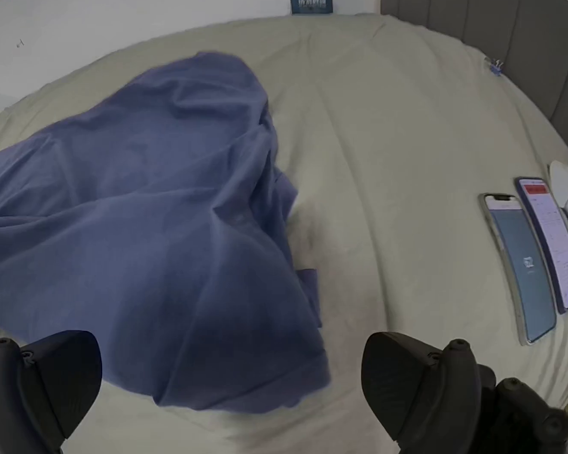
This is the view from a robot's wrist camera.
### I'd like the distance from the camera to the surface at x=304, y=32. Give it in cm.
43.8 cm.

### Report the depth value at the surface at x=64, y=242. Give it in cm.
17.0 cm.

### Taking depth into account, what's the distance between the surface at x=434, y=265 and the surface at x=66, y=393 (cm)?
22.2 cm.

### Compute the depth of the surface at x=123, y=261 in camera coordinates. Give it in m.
0.174 m.

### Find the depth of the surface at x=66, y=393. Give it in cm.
5.2 cm.

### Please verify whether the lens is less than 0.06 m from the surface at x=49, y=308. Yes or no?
No.

